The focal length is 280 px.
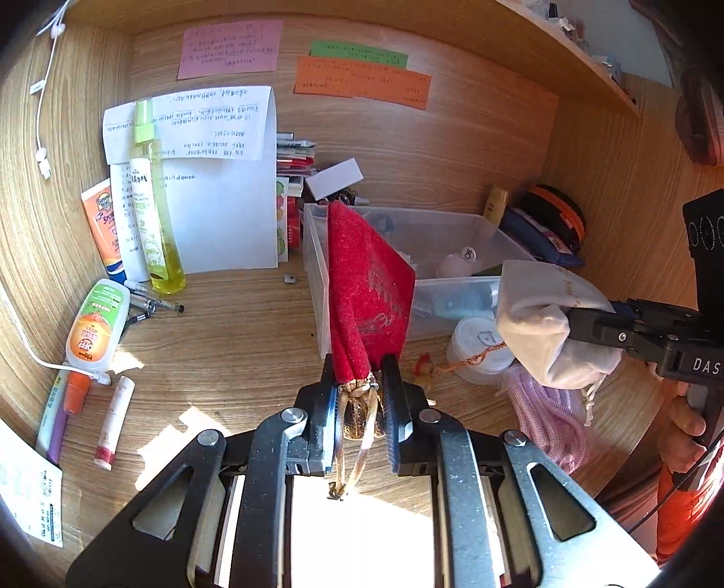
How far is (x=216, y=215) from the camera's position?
10.73 inches

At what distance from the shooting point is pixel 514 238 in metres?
0.48

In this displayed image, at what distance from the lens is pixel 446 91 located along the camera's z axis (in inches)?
14.01

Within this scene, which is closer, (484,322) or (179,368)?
(179,368)

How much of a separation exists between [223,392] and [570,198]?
64.3cm

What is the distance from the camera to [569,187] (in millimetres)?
424

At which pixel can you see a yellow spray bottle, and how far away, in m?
(152, 204), 0.205 m

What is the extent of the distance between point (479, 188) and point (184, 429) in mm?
582

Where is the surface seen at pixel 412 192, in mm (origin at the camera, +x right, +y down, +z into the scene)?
(89, -178, 462)

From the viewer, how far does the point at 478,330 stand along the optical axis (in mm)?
244

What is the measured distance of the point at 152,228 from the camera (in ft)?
0.71

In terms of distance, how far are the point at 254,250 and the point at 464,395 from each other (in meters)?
0.28

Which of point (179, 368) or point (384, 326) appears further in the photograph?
point (179, 368)

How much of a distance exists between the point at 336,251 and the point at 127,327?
26.8 cm

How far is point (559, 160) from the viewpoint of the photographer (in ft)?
1.42

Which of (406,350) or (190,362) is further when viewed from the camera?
(406,350)

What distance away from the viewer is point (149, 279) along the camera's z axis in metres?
0.28

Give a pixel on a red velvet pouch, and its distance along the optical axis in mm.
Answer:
[369,290], 104 mm

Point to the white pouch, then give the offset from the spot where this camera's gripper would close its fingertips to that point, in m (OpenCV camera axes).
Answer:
(543, 326), offset (0.093, -0.018, -0.010)

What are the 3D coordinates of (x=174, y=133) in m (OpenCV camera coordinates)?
(-0.178, -0.151, 0.186)
